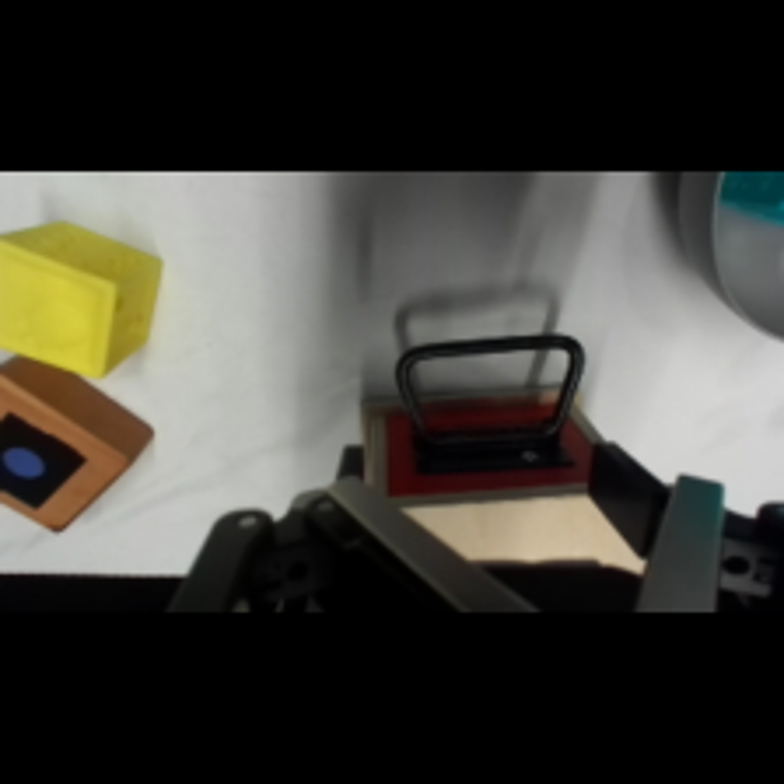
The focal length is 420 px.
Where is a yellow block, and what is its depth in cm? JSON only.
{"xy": [71, 299], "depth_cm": 20.8}
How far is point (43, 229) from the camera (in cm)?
22.1
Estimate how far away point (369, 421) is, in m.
0.291
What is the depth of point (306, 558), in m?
0.103
